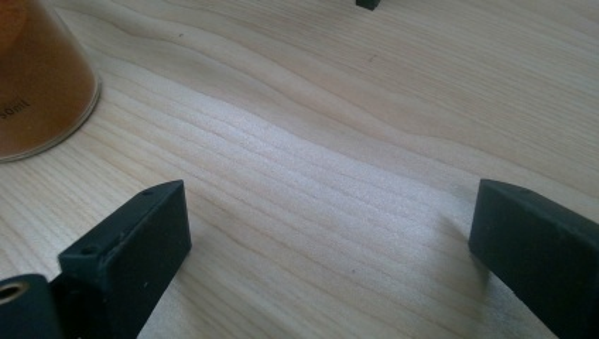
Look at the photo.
Query: Along the viewing direction, how far away is the orange jar near (x=36, y=85)? I need it in metres. Tell me briefly.
Result: Depth: 0.122m.
Query: From the camera, how far is the point at (x=307, y=28)? I need it in metres. Tell me briefly.
Result: It's roughly 0.181m from the lens.
Query: How far is the point at (x=68, y=229) from me, looking through this camera? I need it in metres. Tell me briefly.
Result: Approximately 0.124m.
Query: Estimate depth: the point at (x=206, y=106). I need it in metres. Tell me briefly.
Result: The camera is 0.154m from the point at (x=206, y=106).
Query: Is the point at (x=123, y=136) out past 0.06m from the camera? (yes/no)
Result: Yes.
Query: In terms of distance to the camera, which is greater: the point at (x=352, y=62) or the point at (x=28, y=117)? Tell me briefly.
Result: The point at (x=352, y=62) is the more distant one.
Query: Checking: how far is the point at (x=305, y=147) from my camera right now? I need it in metres. Tell me briefly.
Result: It's about 0.143m away.
Query: The point at (x=305, y=147) is how far from the orange jar near (x=36, y=85)? I need it in metres. Tell me briefly.
Result: Close to 0.113m.
